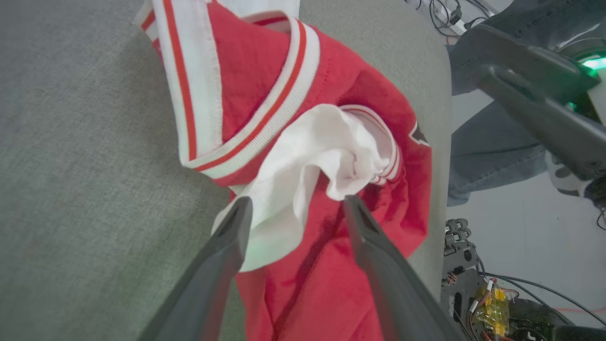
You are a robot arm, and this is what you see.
**Question:** Given the bunched white sleeve at pixel column 326, row 142 and the point at column 439, row 158, return the one closer to the camera.
**Answer:** The bunched white sleeve at pixel column 326, row 142

**Question:** distance camera the point at column 63, row 11
A rough figure will do.
**Answer:** Approx. 17 centimeters

**Question:** please estimate depth for the point at column 209, row 212
A rough figure will do.
**Answer:** Approx. 16 centimeters

**Question:** camera to the point at column 277, row 298 distance pls
A rough figure will do.
**Answer:** Approx. 14 centimeters

**Question:** how far away is the point at column 439, row 158 from the bunched white sleeve at pixel column 326, row 142
A rough figure will do.
**Answer:** Approx. 21 centimeters

**Question:** How far is the point at column 282, row 324 from me, looking through this camera? A rough figure will do.
**Answer:** Approx. 14 centimeters

**Question:** How far would I have to move to get from the point at column 63, row 11 to the point at column 282, row 324 in a straight line? A rough figure will do.
**Answer:** Approx. 29 centimeters

**Question:** Work out how far the point at column 48, row 55 is from the camera's viewpoint. A rough figure will do.
**Answer:** Approx. 15 centimeters

